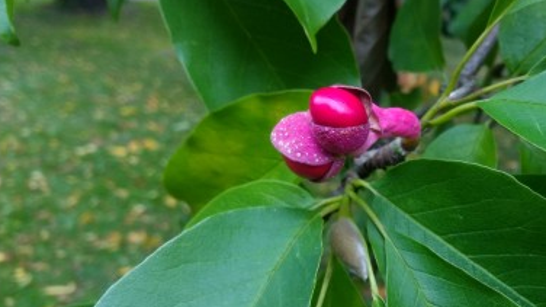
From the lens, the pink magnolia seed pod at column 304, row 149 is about 28.4 cm away.
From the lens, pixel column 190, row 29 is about 33.2 cm away.
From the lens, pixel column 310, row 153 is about 28.4 cm away.
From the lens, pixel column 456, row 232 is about 27.7 cm away.
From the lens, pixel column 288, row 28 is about 33.5 cm away.
